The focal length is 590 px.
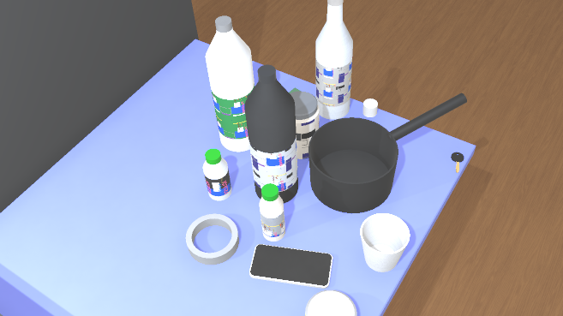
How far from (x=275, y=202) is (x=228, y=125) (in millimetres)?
245

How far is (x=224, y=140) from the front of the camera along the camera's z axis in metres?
1.262

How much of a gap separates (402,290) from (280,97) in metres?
1.197

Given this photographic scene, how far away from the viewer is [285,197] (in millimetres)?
1163

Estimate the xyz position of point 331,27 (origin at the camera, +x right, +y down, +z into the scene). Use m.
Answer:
(0.097, -0.256, 1.157)

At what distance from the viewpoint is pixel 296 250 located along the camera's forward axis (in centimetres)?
109.4

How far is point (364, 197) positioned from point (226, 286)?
11.91 inches

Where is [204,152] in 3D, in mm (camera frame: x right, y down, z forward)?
(-167, -13, 1274)

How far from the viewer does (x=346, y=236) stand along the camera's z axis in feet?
3.668

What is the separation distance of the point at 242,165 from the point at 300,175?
0.126 meters

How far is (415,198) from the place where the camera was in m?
1.169

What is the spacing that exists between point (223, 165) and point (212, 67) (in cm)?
18.8

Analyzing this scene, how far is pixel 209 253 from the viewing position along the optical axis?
3.541 ft

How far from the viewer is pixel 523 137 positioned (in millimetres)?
2395

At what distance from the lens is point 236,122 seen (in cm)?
120.0

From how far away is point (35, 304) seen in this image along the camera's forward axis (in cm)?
105.3

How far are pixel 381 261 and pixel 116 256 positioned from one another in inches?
19.31

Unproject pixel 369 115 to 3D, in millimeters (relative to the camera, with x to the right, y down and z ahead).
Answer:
(195, -95, 1312)
